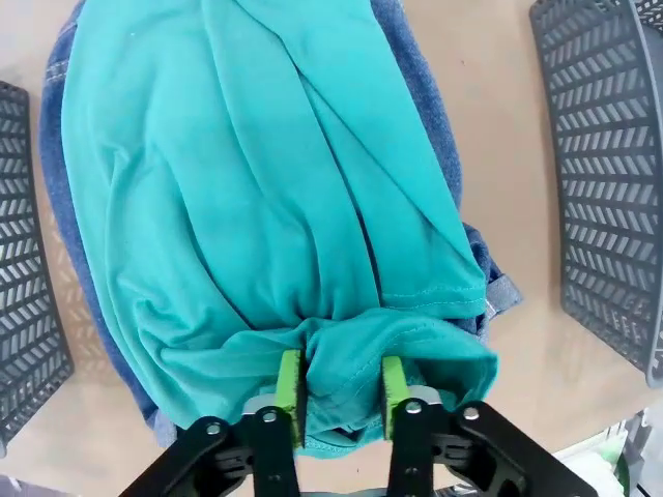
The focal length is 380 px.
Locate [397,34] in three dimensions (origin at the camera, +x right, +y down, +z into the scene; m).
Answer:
(0.029, -0.094, 0.142)

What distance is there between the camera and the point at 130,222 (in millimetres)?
151

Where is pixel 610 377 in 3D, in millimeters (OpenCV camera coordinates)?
(299, 136, 303)

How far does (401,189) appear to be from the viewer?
0.453ft

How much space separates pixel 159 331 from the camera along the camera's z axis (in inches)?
5.95

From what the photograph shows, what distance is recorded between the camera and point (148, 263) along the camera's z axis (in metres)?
0.153

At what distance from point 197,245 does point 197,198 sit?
0.066 feet

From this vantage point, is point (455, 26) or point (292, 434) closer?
point (292, 434)

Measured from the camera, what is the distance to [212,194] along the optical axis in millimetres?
141

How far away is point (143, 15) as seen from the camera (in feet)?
0.400

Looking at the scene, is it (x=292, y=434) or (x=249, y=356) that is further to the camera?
(x=249, y=356)

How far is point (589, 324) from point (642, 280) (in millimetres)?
79

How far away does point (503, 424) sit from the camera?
88mm

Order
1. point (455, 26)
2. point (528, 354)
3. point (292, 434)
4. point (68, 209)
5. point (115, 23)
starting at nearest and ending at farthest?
point (292, 434) → point (115, 23) → point (68, 209) → point (455, 26) → point (528, 354)

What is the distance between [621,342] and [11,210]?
18.33 inches

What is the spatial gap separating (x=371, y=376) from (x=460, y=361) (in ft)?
0.114

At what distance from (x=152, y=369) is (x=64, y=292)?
0.611 feet

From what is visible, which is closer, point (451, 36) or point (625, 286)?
point (625, 286)

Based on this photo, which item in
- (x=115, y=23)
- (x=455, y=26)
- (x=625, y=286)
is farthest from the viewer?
(x=455, y=26)

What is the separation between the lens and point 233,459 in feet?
0.294

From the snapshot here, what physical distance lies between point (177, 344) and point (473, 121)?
246 millimetres

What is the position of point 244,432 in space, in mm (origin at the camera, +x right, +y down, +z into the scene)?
(-24, 51, 94)

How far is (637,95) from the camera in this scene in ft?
0.486
